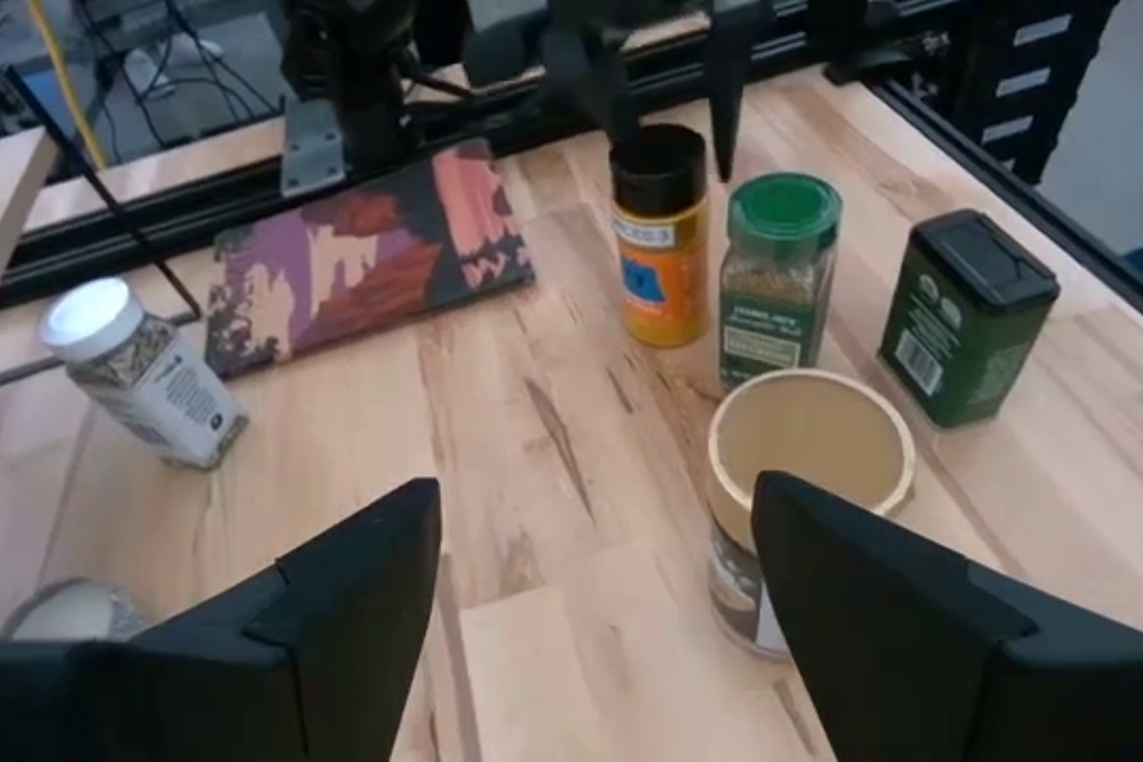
Okay, and how long is the dark green tin?
8.6 cm

the tan-lidded jar near [809, 431] vs the dark green tin, which is further away
the dark green tin

How wide does the hand have to open to take the dark green tin?
6.1 cm

Please tell me the depth of the black lid as seen from the camera.
30.3 cm

Give the depth of the green-lidded jar near [780, 273] relative to the camera.
28.2 cm

